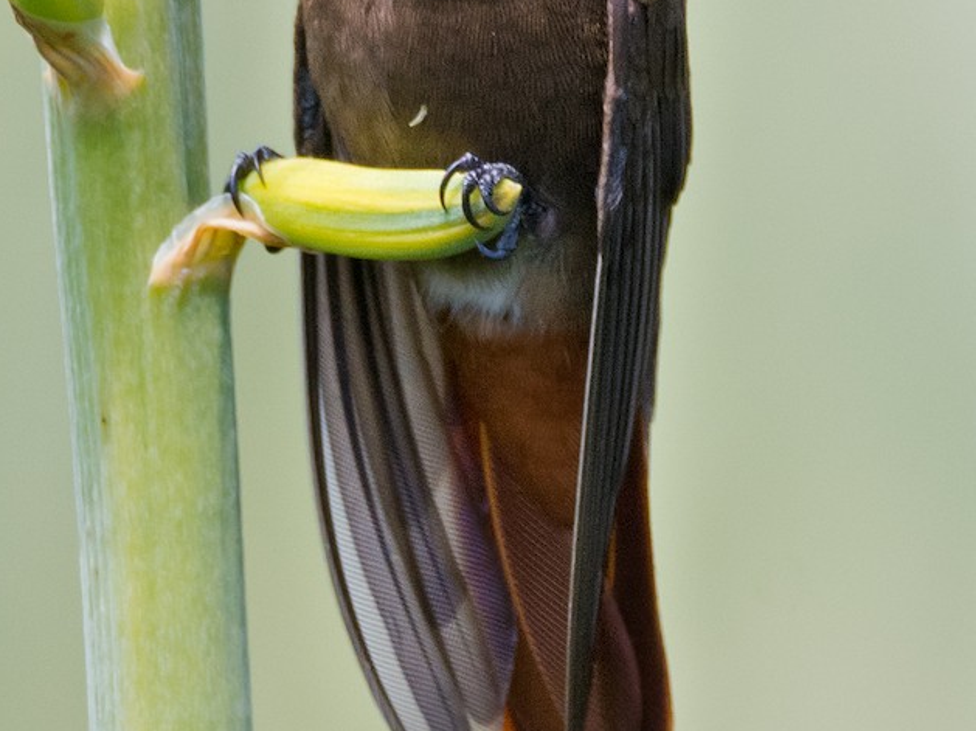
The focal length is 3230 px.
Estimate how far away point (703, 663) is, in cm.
27.7
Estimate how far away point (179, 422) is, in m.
0.160
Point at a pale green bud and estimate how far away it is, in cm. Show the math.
Location: (337, 216)
Edges: (162, 245), (522, 193)
Apparent span = √((522 - 162)² + (245 - 193)²) = 364 px
Real span ≈ 1.8 cm
Depth = focal length × real span / apparent span = 3230 × 1.8 / 364 = 16.0 cm
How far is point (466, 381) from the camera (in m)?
0.221
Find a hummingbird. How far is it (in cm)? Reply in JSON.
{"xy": [526, 87], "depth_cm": 22.2}
